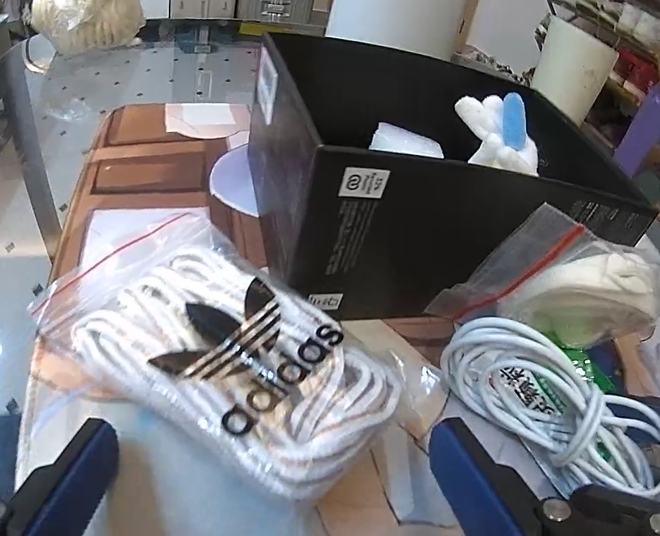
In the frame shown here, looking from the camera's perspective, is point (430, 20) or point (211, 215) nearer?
point (211, 215)

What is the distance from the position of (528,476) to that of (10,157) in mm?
311

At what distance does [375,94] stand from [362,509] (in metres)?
0.192

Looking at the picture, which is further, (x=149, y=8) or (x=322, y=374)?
(x=149, y=8)

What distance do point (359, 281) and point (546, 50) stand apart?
0.407 m

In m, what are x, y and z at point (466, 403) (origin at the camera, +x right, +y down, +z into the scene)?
(0.052, 0.049, 0.146)

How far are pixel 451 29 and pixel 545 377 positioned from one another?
0.403 meters

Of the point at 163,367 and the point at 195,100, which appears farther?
the point at 195,100

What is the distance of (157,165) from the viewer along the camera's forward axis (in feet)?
0.670

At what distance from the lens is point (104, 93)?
0.867 ft

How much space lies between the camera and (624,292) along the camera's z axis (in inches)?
4.97

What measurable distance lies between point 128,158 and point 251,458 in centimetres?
17.8

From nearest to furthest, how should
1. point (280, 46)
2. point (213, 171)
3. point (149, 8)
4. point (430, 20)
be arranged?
1. point (280, 46)
2. point (213, 171)
3. point (430, 20)
4. point (149, 8)

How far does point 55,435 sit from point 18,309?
0.059 metres

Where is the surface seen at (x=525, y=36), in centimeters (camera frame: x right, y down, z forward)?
(110.7, -127.7, 187.4)

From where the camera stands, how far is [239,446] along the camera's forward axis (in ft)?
0.313

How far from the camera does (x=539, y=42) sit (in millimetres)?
1606

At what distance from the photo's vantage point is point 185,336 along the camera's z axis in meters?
0.113

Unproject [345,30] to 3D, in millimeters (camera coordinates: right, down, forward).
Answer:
(23, -254, 397)

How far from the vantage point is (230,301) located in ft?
0.406

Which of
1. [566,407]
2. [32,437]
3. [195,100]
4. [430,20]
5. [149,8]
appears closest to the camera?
[32,437]

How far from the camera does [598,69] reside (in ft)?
1.116

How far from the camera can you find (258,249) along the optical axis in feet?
0.577
